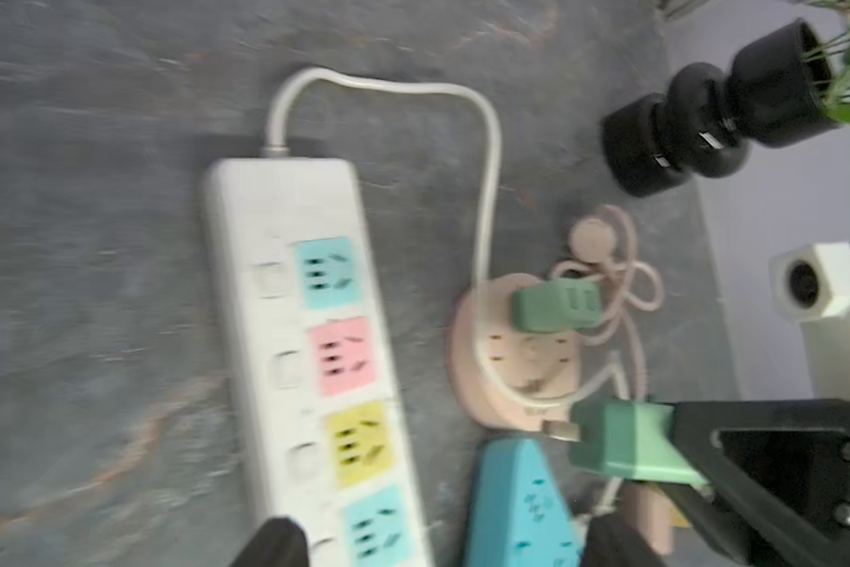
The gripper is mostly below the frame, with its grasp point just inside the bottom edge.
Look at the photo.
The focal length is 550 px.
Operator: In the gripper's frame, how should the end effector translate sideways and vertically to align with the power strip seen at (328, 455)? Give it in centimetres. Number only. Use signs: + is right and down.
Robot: (-5.2, 12.1)
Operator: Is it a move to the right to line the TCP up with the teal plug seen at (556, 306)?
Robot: Yes.
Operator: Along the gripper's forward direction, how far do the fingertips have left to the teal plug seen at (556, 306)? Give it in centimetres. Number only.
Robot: 22.1
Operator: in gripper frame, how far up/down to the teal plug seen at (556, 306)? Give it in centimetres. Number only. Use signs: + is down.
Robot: 10.2
